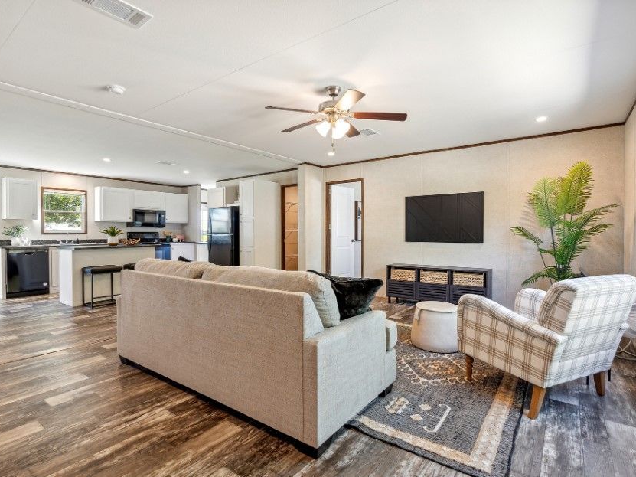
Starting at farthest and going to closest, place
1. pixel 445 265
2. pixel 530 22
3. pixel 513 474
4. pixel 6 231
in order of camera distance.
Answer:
1. pixel 6 231
2. pixel 445 265
3. pixel 530 22
4. pixel 513 474

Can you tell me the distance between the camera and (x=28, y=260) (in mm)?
6231

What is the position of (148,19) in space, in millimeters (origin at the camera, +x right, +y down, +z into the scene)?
(-1029, -1333, 2135)

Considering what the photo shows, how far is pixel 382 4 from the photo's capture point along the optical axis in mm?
1983

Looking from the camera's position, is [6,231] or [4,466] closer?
[4,466]

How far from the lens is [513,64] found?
2.65 metres

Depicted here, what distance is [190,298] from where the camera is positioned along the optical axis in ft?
7.54

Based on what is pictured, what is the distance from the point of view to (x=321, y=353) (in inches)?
66.8

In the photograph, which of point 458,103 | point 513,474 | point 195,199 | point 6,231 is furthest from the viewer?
point 195,199

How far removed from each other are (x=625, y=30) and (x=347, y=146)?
3401 mm

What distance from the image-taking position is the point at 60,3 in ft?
6.52

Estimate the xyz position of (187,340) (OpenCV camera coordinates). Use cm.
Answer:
(-87, 68, 234)

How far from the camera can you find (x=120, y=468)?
66.4 inches

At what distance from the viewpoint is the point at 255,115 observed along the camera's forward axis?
3.87m

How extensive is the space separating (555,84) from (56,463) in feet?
14.3

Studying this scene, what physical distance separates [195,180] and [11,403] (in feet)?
22.0

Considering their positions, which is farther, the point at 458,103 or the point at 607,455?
the point at 458,103

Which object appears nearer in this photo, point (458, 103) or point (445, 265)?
point (458, 103)

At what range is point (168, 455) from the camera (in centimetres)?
178

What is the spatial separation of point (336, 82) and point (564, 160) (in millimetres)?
3316

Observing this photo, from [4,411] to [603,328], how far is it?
382 cm

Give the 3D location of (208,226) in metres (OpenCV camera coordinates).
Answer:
(-2.38, -0.27, 7.62)

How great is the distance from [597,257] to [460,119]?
7.81 ft
